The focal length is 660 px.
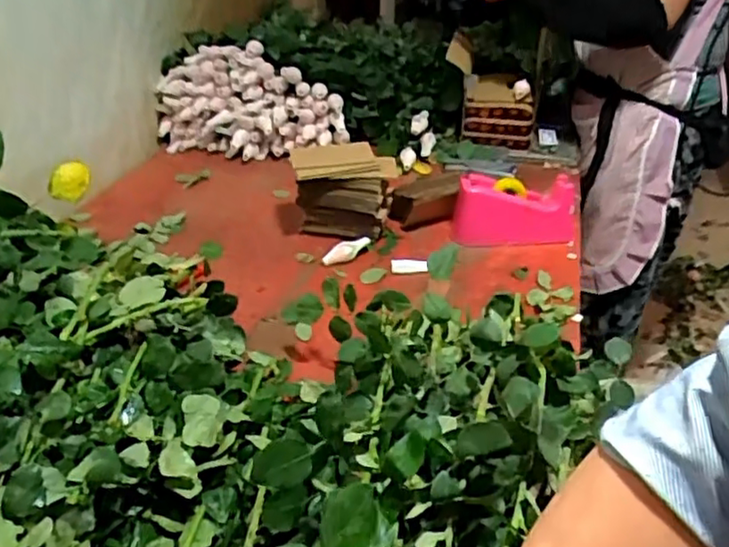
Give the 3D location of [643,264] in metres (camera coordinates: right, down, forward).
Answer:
(0.638, -0.021, 1.498)

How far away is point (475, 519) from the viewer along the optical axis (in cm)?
50.0

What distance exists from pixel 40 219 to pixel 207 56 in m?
0.742

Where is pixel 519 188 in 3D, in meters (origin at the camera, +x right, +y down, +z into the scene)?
(0.274, -0.151, 1.161)

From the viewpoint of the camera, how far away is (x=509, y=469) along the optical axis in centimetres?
55.7

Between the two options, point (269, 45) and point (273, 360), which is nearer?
point (273, 360)

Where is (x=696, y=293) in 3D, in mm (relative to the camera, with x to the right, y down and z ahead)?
(1310, 79, 2589)

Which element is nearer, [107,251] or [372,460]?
[372,460]

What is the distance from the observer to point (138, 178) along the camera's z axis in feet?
4.434

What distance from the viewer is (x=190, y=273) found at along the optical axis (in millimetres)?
935

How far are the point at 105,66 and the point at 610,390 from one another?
115.6 centimetres

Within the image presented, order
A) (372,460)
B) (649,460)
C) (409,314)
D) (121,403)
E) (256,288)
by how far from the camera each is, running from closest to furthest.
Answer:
1. (649,460)
2. (372,460)
3. (121,403)
4. (409,314)
5. (256,288)

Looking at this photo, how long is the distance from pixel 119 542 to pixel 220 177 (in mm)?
910

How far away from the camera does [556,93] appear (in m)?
1.703

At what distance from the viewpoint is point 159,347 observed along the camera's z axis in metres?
0.682

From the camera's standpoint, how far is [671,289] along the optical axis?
2.616 meters

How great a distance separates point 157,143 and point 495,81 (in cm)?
79.7

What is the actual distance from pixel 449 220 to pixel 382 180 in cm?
17.0

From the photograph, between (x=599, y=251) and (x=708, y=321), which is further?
(x=708, y=321)

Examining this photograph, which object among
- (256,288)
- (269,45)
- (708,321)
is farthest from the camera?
(708,321)

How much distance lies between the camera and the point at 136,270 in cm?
92.3

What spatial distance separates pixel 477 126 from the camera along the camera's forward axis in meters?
1.499

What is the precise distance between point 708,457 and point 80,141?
4.797ft
